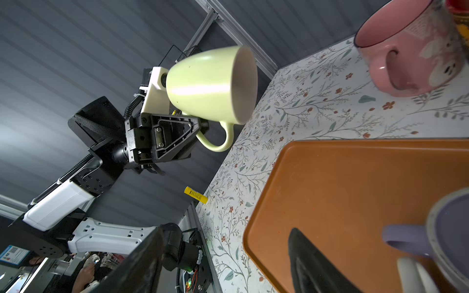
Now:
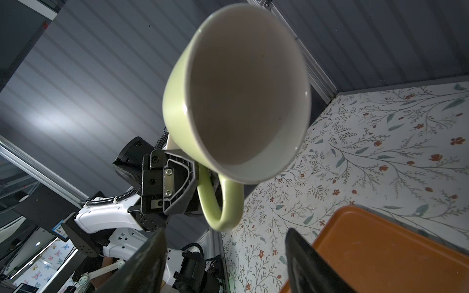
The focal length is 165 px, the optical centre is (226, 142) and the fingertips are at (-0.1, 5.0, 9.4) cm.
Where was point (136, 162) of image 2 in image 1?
[103, 118]
